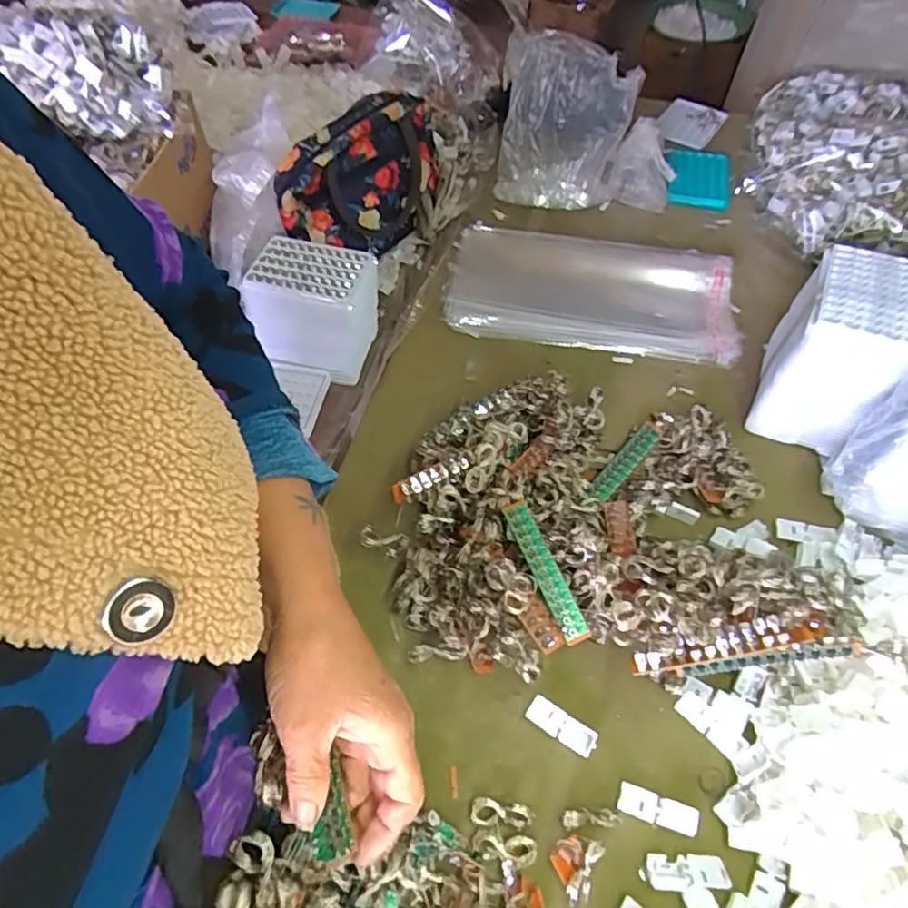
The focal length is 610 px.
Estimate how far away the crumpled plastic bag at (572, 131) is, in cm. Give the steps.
Endpoints: (564, 32), (564, 210)
Actual size: about 23.6 cm
Size in pixels = 210 - 32 = 178 px
Depth = focal length * actual size / size in pixels = 610 * 23.6 / 178 = 80.9 cm
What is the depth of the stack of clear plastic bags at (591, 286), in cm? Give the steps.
Endpoints: (447, 276), (733, 312)
Actual size: about 34.9 cm
Size in pixels = sqrt((733 - 447)^2 + (312 - 276)^2) = 288 px
Depth = focal length * actual size / size in pixels = 610 * 34.9 / 288 = 73.9 cm
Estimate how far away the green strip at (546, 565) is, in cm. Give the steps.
Endpoints: (510, 505), (580, 642)
Actual size: about 13.1 cm
Size in pixels = sqrt((580 - 510)^2 + (642 - 505)^2) = 154 px
Depth = focal length * actual size / size in pixels = 610 * 13.1 / 154 = 51.9 cm
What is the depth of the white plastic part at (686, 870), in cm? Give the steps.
Endpoints: (639, 873), (729, 876)
Actual size: about 6.2 cm
Size in pixels = sqrt((729 - 639)^2 + (876 - 873)^2) = 90 px
Depth = focal length * actual size / size in pixels = 610 * 6.2 / 90 = 42.0 cm
